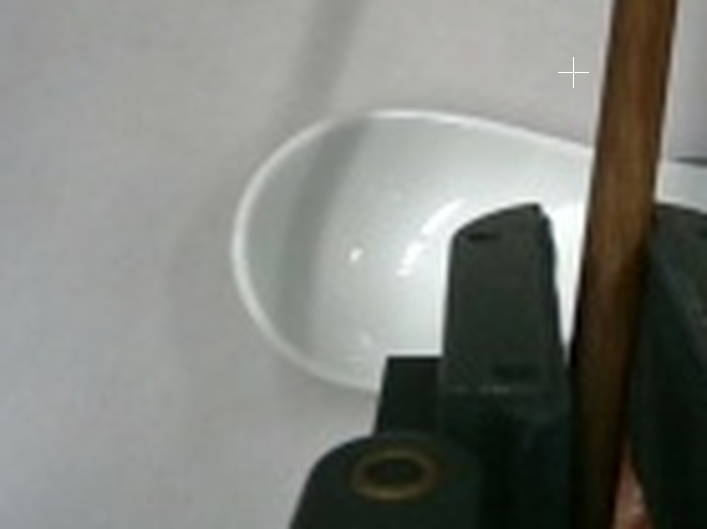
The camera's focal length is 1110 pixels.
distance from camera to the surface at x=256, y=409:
17.7 cm.
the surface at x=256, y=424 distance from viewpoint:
17.7 cm.
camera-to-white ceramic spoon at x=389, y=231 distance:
16.4 cm.
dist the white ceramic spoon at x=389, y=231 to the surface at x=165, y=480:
5.3 cm.
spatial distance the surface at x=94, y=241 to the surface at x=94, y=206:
0.6 cm.
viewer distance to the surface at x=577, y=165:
16.6 cm.
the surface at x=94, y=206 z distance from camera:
18.4 cm.
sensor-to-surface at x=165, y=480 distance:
17.7 cm.
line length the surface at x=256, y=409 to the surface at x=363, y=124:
4.8 cm.
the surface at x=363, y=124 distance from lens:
16.4 cm.
